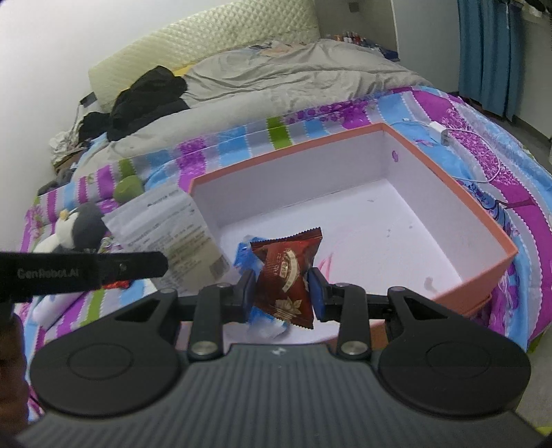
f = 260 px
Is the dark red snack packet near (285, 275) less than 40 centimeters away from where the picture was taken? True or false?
True
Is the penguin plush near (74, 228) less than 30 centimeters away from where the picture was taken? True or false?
False
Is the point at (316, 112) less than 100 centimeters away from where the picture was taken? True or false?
True
